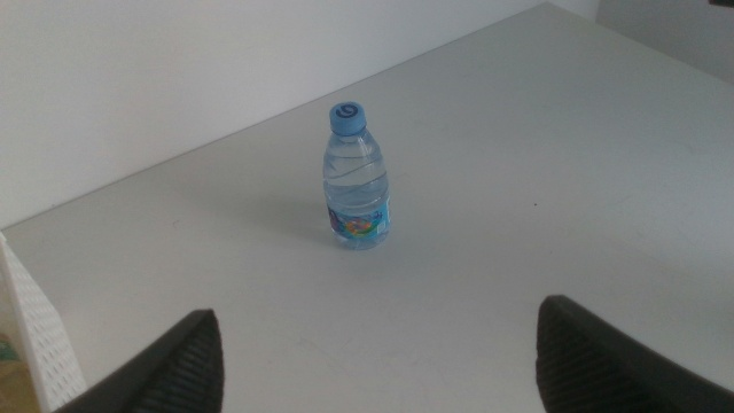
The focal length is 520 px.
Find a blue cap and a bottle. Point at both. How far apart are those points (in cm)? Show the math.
Blue cap: at (348, 118), depth ~ 44.1 cm
Bottle: at (356, 173), depth ~ 47.6 cm
Offset in the image plane ~ 4.5 cm
Depth offset = 47.6 - 44.1 = 3.5 cm
Straight-line distance = sqrt(offset in the image plane**2 + depth offset**2) = sqrt(4.5**2 + 3.5**2) = 5.7 cm
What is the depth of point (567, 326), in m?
0.102
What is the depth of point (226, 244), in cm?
57.6
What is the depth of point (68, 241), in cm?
60.2
